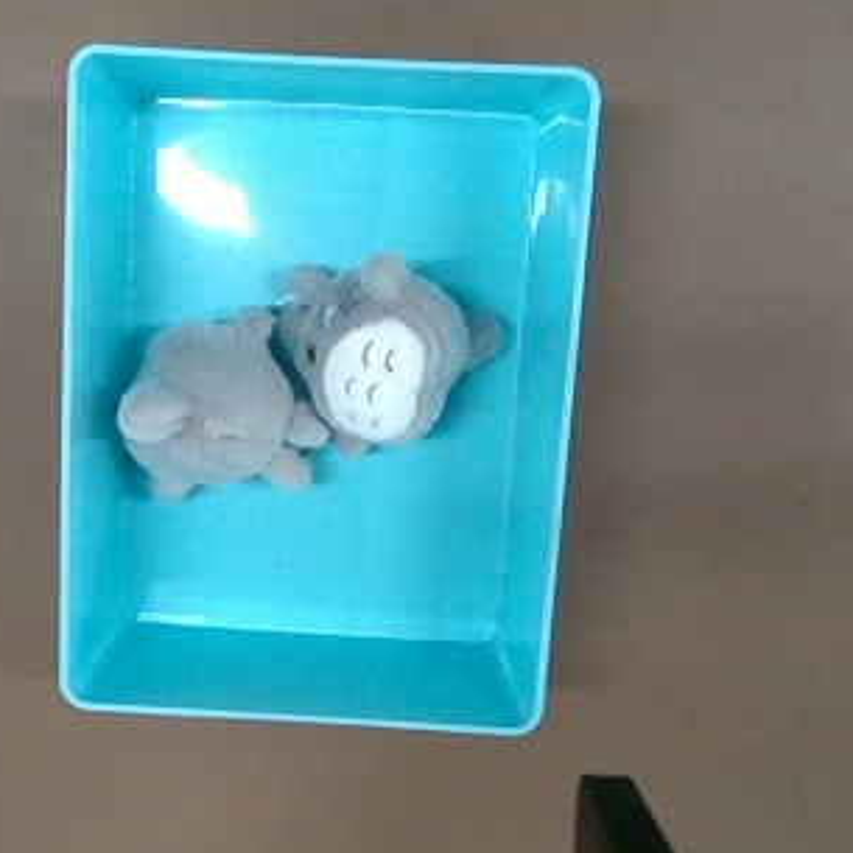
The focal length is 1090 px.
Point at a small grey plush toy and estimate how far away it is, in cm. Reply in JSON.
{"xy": [213, 415], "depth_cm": 54.5}
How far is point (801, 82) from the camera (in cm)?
58.1
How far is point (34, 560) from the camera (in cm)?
63.8
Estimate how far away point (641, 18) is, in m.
0.578
